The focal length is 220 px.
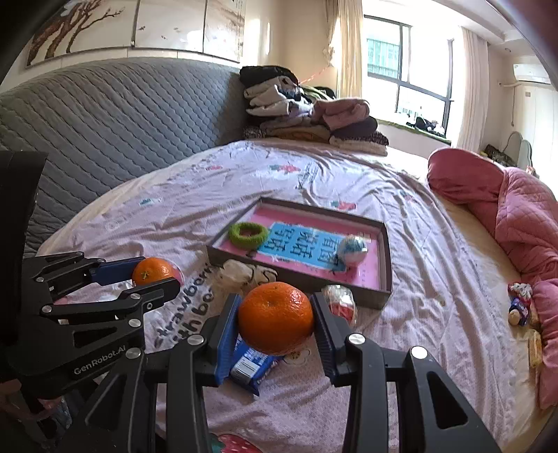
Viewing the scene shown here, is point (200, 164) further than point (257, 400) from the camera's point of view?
Yes

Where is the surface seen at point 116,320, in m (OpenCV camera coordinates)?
(-0.086, 0.041, 0.086)

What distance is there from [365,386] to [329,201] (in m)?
0.56

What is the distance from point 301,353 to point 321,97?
2.09 metres

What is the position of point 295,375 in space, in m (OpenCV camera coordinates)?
(0.022, 0.152, 0.212)

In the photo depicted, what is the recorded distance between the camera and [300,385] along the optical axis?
20.3cm

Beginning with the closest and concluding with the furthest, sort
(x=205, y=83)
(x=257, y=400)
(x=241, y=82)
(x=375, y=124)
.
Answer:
(x=257, y=400) < (x=205, y=83) < (x=375, y=124) < (x=241, y=82)

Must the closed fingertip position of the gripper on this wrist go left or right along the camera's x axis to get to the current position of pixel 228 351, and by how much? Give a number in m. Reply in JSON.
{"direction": "left", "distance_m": 0.021}

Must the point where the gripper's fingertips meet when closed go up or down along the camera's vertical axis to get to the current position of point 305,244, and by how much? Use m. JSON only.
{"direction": "up", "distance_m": 0.035}

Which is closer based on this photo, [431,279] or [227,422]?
[227,422]

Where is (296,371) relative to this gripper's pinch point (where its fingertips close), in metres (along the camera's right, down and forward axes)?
(0.022, 0.112, 0.088)

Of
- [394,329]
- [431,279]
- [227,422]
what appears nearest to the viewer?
[227,422]

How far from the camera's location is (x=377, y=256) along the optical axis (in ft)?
1.25

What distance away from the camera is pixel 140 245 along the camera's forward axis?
0.36 m

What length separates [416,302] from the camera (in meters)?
0.29

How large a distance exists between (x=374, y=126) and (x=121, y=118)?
1357mm

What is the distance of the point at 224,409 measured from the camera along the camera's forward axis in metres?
0.17

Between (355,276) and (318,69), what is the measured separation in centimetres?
290.2

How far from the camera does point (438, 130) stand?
214.2 centimetres

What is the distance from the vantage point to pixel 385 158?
1109 mm

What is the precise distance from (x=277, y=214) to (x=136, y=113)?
2.496ft

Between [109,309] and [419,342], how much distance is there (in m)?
0.34

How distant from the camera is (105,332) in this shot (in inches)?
2.98

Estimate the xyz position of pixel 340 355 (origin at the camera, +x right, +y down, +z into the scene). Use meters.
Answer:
(0.023, 0.040, 0.067)

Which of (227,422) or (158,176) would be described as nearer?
(227,422)

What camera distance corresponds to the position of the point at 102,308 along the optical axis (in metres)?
0.09

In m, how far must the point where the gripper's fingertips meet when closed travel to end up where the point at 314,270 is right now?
0.23
